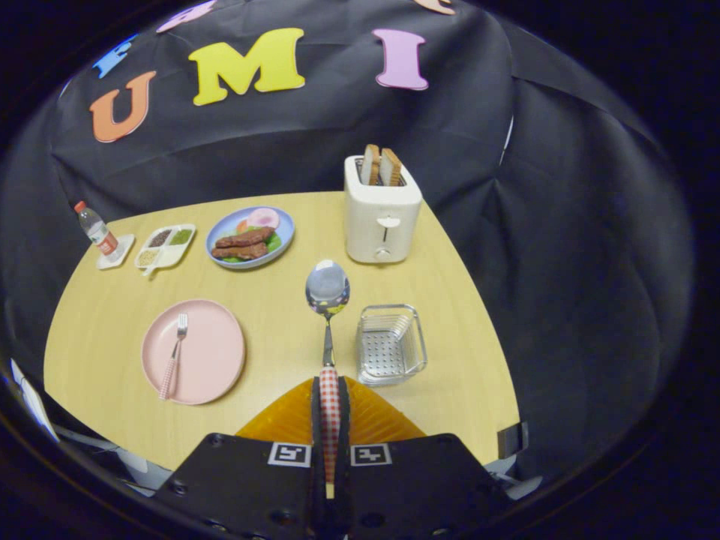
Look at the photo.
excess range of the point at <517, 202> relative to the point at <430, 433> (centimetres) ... 47
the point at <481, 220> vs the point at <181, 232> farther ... point at <481, 220>
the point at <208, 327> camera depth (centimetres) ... 34
